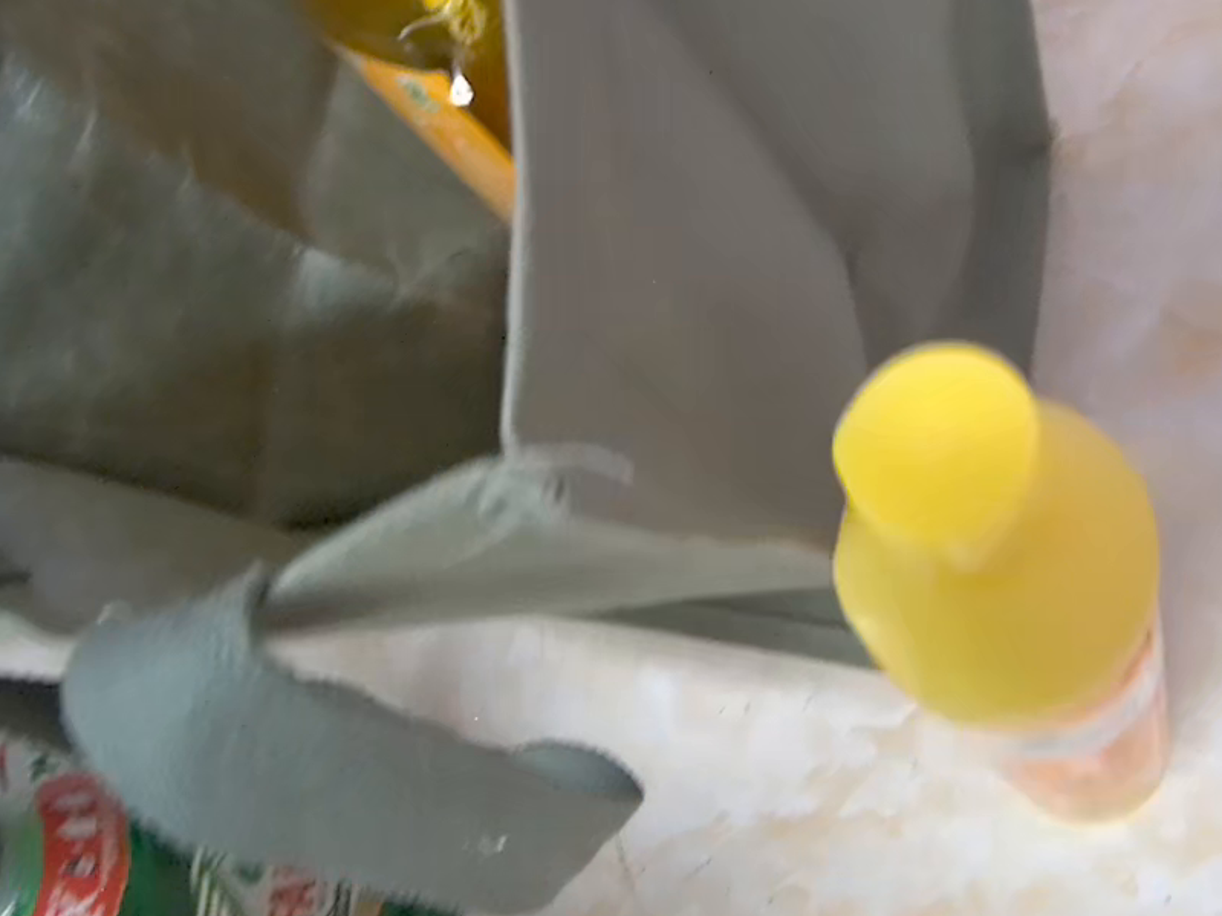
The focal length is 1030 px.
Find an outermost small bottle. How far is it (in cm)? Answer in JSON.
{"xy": [999, 532], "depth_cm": 13.9}
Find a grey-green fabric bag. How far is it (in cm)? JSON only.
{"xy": [143, 367], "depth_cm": 30.5}
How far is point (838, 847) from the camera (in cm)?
36.3
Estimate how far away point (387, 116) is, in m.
0.384
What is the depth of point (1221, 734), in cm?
33.1
